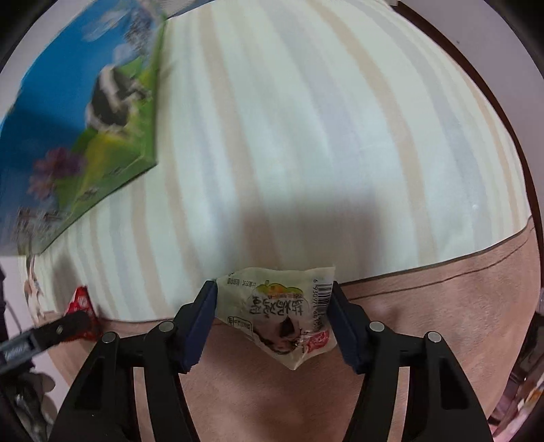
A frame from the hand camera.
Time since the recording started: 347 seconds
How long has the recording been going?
The recording has been going for 347 seconds.
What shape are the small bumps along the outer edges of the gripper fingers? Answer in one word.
Round
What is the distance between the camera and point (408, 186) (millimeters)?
It's roughly 107 millimetres from the lens.
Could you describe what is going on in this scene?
Two dark, ridged gripper fingers are positioned around a small, shiny white and red packet resting on fabric. The fabric has a pale striped section and a plain brownish section. A blue and green box with a picture of a cow sits in the upper left, and part of another gripper shows at the left edge near a reddish item.
